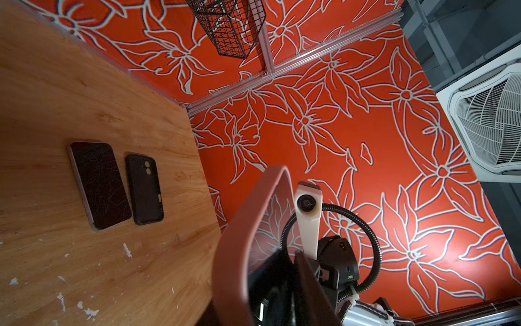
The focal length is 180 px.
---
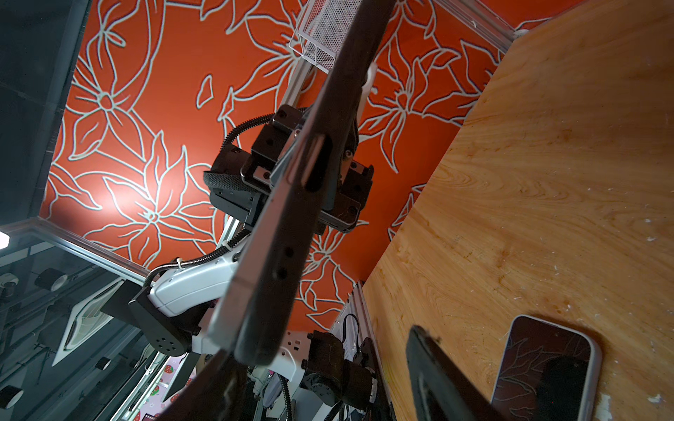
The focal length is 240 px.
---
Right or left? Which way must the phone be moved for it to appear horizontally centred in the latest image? left
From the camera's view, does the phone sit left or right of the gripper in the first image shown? left
